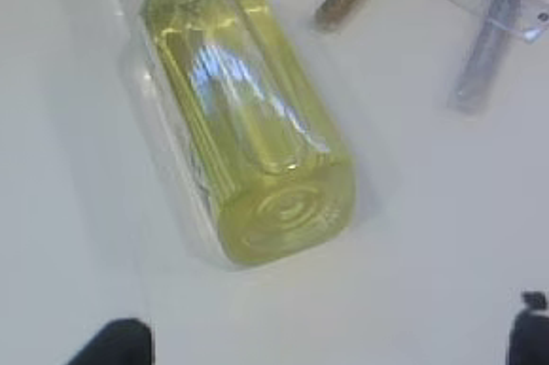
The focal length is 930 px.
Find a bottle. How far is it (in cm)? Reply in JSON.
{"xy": [269, 161], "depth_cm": 36.9}
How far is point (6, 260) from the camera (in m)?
0.410
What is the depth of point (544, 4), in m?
0.500
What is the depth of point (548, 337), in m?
0.110
